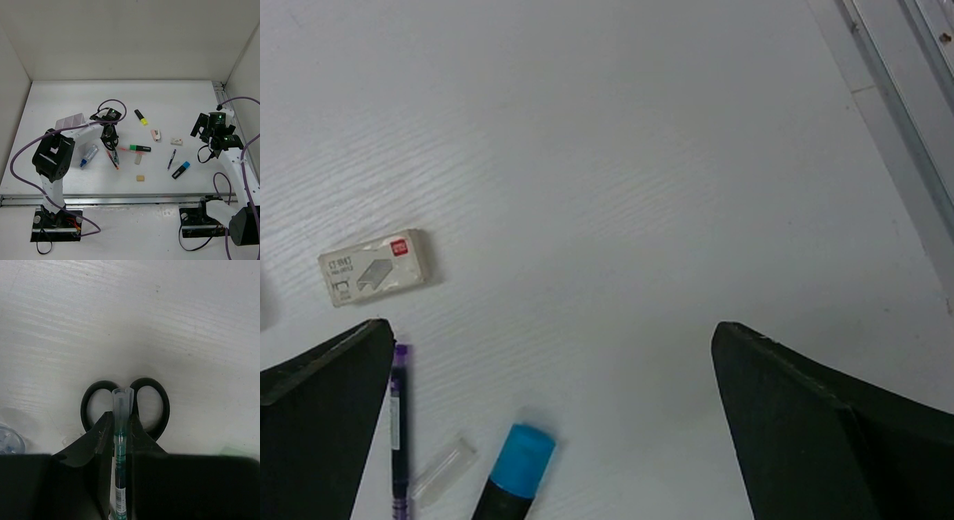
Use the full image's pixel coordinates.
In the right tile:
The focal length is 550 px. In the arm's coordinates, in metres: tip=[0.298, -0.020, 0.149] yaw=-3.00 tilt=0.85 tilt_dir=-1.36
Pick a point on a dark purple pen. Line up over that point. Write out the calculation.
Dark purple pen: pixel (399, 439)
Going straight down, the gripper lands at: (576, 292)
Offset right in the image ≈ -0.100 m
Offset up in the image ≈ -0.082 m
Image right, in the arm's axes = (cos(yaw), sin(yaw)) = (cos(-3.00), sin(-3.00)) = (-0.990, -0.141)
Image up, in the arm's axes = (-sin(yaw), cos(yaw)) = (0.141, -0.990)
Move = offset right · image right + offset up · image up = -0.100 · (-0.990, -0.141) + (-0.082) · (0.141, -0.990) = (0.087, 0.095) m
Goal = tip + move = (0.298, -0.020) + (0.087, 0.095) = (0.385, 0.075) m
Distance to move = √(0.087² + 0.095²) = 0.129 m
Lined up before the move (within 0.02 m)? 0.129 ≥ 0.02, so no
